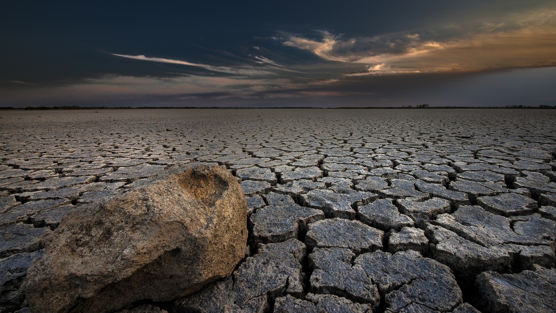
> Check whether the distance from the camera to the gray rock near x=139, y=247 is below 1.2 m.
Yes
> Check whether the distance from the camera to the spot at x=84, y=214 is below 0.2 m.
No
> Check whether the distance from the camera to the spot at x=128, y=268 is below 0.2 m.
No
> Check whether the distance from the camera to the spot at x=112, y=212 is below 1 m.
Yes
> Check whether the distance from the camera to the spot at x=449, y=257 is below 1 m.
Yes
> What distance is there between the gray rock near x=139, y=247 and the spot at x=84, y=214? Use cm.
11.2 cm
